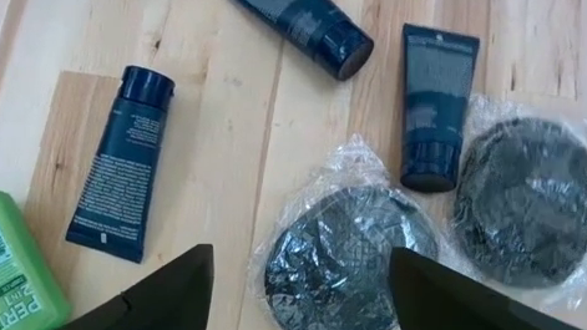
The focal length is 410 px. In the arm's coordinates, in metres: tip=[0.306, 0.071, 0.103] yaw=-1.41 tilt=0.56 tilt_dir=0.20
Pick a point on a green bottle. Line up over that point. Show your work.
Green bottle: pixel (23, 308)
Where the gripper would land: (288, 269)
Offset right in the image ≈ -0.132 m
Offset up in the image ≈ -0.019 m
Image right, in the arm's axes = (cos(yaw), sin(yaw)) = (cos(-1.41), sin(-1.41)) = (0.160, -0.987)
Image up, in the arm's axes = (-sin(yaw), cos(yaw)) = (0.987, 0.160)
Move = offset right × image right + offset up × image up = -0.132 × (0.160, -0.987) + (-0.019) × (0.987, 0.160) = (-0.040, 0.127) m
Target = tip + move = (0.306, 0.071) + (-0.040, 0.127) = (0.266, 0.198) m
Distance to move = √((-0.040)² + 0.127²) = 0.133 m
Lined up before moving (within 0.02 m)? 0.133 ≥ 0.02, so no
